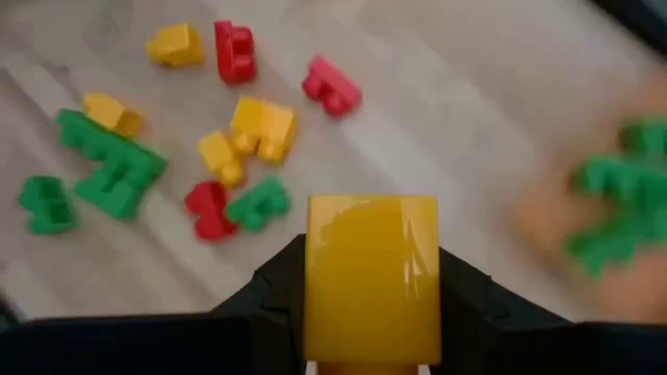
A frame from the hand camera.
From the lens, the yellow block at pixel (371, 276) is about 8 cm away.
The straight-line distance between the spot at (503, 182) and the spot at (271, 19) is 33 cm.
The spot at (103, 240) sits 40 cm from the camera.
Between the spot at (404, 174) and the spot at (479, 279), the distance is 31 cm.
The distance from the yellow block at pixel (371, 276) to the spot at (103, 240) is 43 cm.
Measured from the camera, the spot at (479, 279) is 8 cm away.
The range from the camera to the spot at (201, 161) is 40 cm.
